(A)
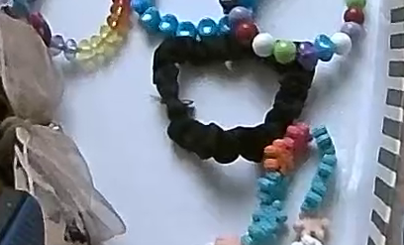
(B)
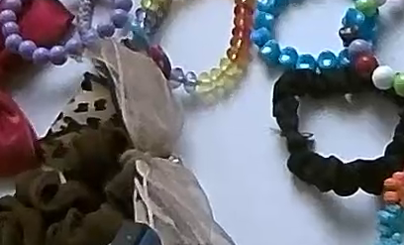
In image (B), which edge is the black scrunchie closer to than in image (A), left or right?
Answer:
right
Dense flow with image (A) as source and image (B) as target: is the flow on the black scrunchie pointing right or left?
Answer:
right
